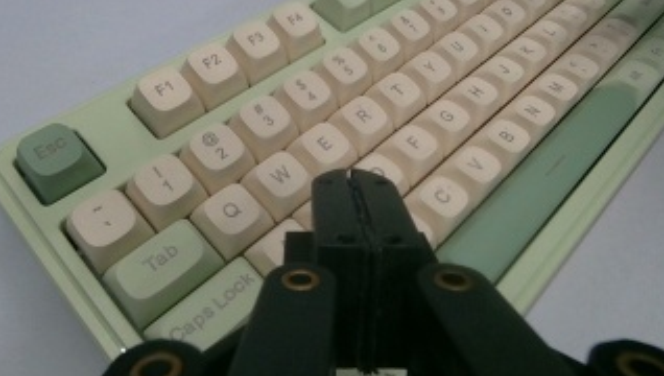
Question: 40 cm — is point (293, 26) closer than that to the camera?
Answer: Yes.

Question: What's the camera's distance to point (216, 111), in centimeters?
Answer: 14.7 cm or so.

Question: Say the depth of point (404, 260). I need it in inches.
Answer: Close to 2.9 in.

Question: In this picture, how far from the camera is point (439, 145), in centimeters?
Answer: 15.4 cm, roughly.

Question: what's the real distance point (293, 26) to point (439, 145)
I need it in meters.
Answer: They're about 0.068 m apart.

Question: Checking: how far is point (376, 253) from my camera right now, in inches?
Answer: Its depth is about 2.8 in.

